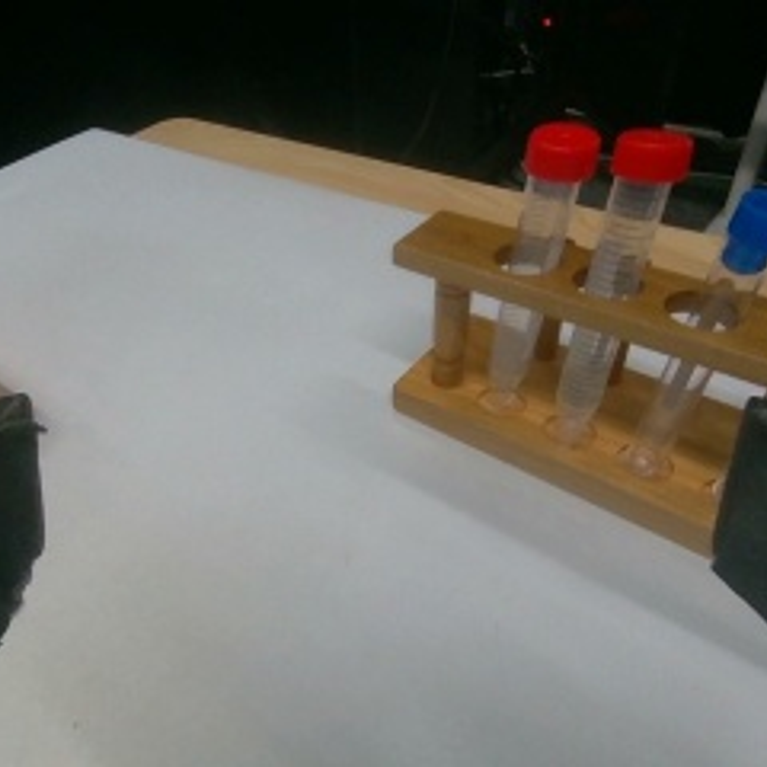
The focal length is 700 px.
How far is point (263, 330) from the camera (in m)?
0.374
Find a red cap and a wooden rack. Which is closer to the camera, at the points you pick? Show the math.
Red cap: at (557, 158), depth ~ 20.8 cm
Wooden rack: at (455, 247), depth ~ 25.6 cm
Comparison: 20.8 < 25.6
Answer: red cap
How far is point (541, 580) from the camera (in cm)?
24.3
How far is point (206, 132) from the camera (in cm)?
66.6
